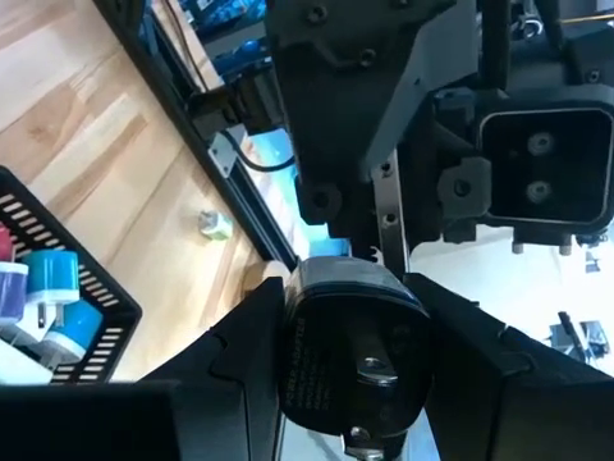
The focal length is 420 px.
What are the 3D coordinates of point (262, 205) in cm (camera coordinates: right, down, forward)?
(-7.3, -4.1, 69.6)

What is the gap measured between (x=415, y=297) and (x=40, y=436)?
6.9cm

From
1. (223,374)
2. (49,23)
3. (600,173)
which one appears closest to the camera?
(223,374)

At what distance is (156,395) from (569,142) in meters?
0.157

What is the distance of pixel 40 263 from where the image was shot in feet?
0.916

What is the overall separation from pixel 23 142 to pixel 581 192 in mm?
390

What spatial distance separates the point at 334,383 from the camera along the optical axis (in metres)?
0.081

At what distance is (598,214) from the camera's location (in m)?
0.147

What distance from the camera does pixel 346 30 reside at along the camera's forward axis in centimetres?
11.3

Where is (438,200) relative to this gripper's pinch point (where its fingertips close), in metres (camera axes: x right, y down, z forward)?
(0.036, -0.029, 0.046)

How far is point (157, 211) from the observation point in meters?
0.482

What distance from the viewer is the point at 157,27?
1.715 ft

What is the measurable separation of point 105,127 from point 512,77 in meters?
0.393

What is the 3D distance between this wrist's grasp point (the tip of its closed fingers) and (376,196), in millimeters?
51

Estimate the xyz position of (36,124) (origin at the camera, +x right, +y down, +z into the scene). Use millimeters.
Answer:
(-231, -90, 358)

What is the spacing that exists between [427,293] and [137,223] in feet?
1.349

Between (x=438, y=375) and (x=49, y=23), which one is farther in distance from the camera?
(x=49, y=23)

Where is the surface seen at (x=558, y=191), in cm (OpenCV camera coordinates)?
(9.2, -1.4, 15.1)

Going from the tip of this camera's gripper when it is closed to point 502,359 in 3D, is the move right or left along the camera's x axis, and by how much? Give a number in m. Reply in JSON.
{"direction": "right", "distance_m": 0.017}

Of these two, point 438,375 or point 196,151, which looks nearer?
point 438,375

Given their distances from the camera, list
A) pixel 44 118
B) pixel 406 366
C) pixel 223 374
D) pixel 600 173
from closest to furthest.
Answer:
pixel 223 374, pixel 406 366, pixel 600 173, pixel 44 118

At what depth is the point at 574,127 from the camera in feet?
0.462

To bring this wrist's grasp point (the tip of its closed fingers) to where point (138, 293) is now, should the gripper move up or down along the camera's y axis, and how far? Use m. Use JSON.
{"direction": "down", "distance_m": 0.046}

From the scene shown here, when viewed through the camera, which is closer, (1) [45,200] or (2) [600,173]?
(2) [600,173]

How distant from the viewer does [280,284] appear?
0.332 ft

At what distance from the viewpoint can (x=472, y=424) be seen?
0.069 metres

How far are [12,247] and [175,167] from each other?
26.9 cm
